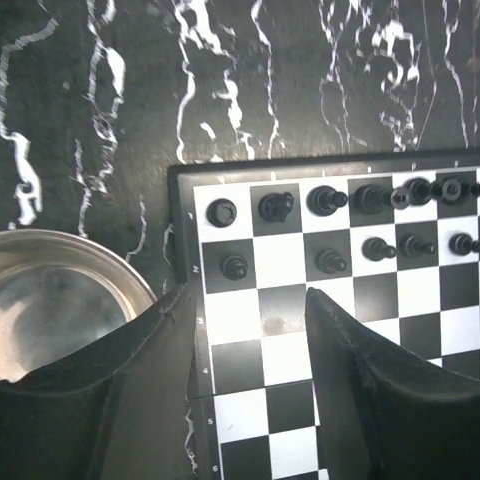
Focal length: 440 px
1. Select right or left: which side of the chessboard at pixel (420,232) is the gripper on in the image?
A) right
B) left
B
2. In the wrist camera image, does the black pawn at pixel (379,250) need to be moved right or left to be at the steel bowl at pixel (28,292)?
A) right
B) left
B
3. Quick check: if the gripper pushes 4 cm straight ahead, do the fingertips go beyond the black pawn at pixel (379,250)?
A) No
B) Yes
A
